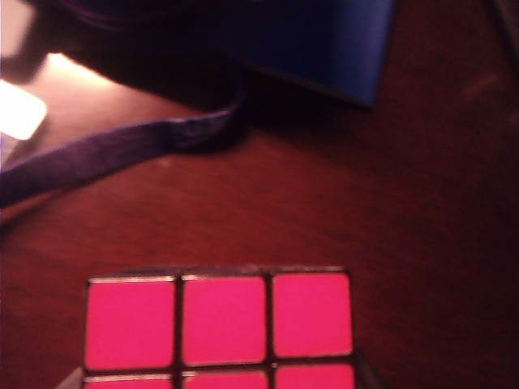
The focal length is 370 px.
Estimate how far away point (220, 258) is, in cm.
14.0
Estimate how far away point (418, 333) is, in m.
0.155
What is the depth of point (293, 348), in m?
0.077
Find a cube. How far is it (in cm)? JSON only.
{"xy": [130, 311], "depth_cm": 7.4}
